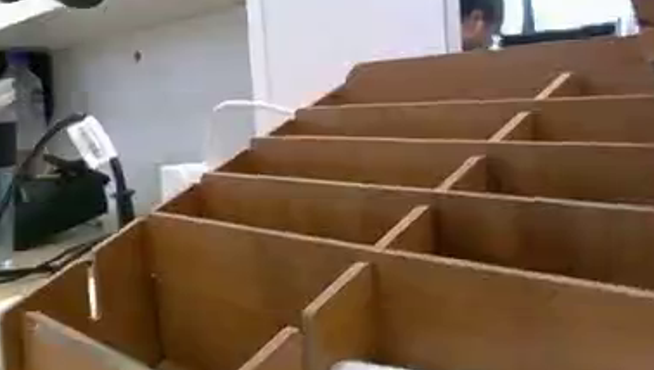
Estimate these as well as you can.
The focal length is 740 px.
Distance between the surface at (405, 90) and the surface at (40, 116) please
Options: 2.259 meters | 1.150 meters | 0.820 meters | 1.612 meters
0.820 meters
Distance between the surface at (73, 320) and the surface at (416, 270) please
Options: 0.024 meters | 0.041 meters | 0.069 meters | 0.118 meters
0.118 meters
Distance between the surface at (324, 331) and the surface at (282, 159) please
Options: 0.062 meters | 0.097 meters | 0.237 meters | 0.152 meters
0.097 meters
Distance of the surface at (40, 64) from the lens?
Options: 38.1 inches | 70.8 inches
38.1 inches
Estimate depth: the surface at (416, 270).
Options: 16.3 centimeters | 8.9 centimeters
16.3 centimeters
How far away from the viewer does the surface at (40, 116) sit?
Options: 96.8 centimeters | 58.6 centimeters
96.8 centimeters
